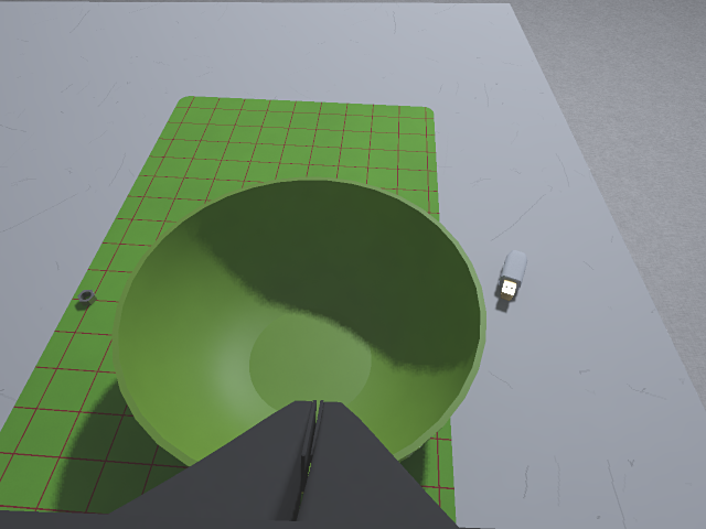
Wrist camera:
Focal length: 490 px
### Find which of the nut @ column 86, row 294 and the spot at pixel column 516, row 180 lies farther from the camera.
spot at pixel column 516, row 180

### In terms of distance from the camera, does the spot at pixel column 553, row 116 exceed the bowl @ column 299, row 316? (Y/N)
Y.

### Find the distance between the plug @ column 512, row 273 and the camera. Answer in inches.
13.2

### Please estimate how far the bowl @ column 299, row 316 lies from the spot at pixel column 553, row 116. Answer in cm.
33.1

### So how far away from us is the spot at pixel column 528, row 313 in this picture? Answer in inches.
13.0

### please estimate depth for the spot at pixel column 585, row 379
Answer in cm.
29.9

